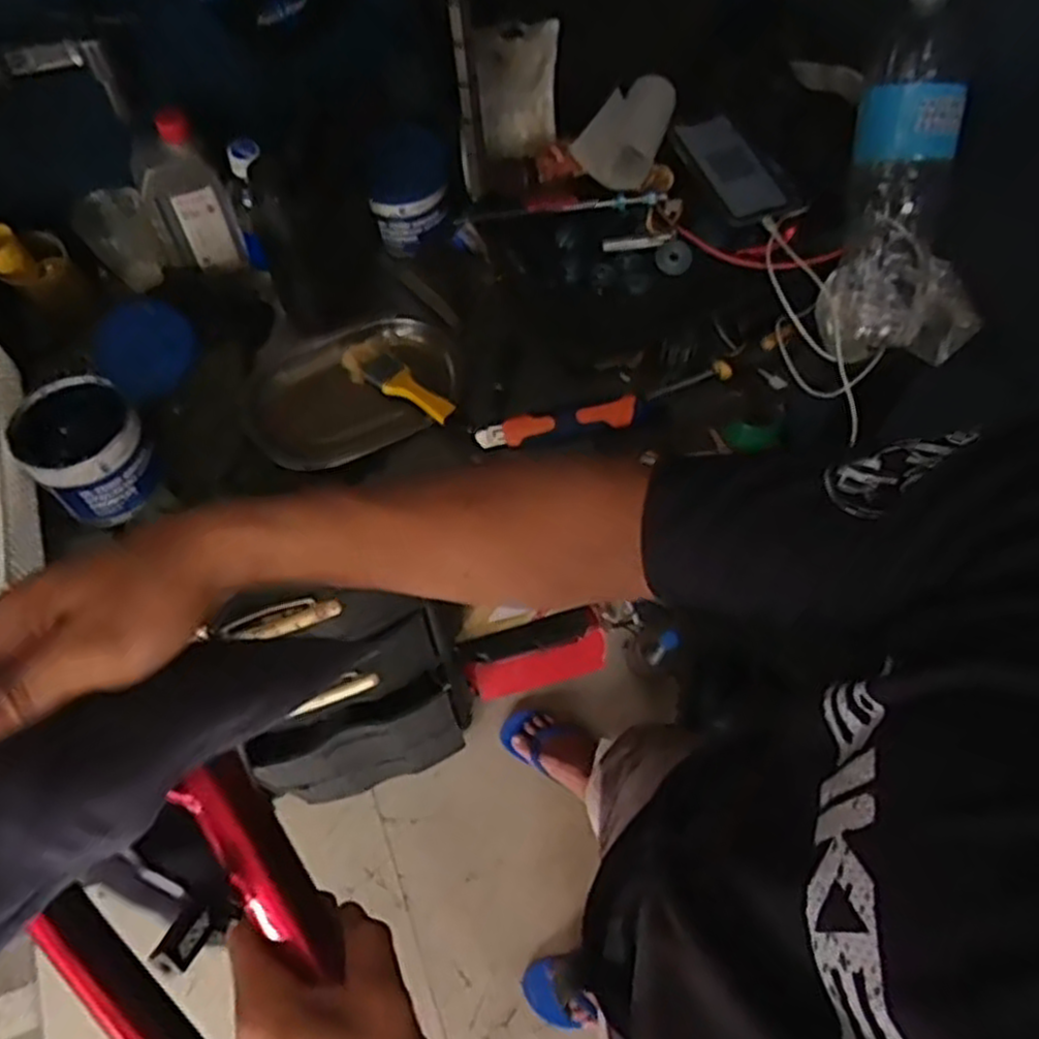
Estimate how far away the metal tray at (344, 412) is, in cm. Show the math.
Edges: (248, 429), (457, 359)
Physical size parallel to the image plane: about 21.8 cm
Size in pixels = sqrt((457 - 248)^2 + (429 - 359)^2) = 220 px
Focal length: about 800 px
Depth = focal length * physical size / size in pixels = 800 * 21.8 / 220 = 79.3 cm
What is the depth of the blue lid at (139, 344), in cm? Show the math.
Edges: (106, 314), (183, 381)
Physical size parallel to the image plane: about 10.4 cm
Size in pixels = sqrt((183 - 106)^2 + (381 - 314)^2) = 102 px
Depth = focal length * physical size / size in pixels = 800 * 10.4 / 102 = 81.6 cm
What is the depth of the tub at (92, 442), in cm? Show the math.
Edges: (34, 391), (140, 511)
Physical size parallel to the image plane: about 14.3 cm
Size in pixels = sqrt((140 - 34)^2 + (511 - 391)^2) = 160 px
Depth = focal length * physical size / size in pixels = 800 * 14.3 / 160 = 71.5 cm
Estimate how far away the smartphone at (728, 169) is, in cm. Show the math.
Edges: (697, 122), (772, 215)
Physical size parallel to the image plane: about 12.3 cm
Size in pixels = sqrt((772 - 697)^2 + (215 - 122)^2) = 119 px
Depth = focal length * physical size / size in pixels = 800 * 12.3 / 119 = 82.7 cm
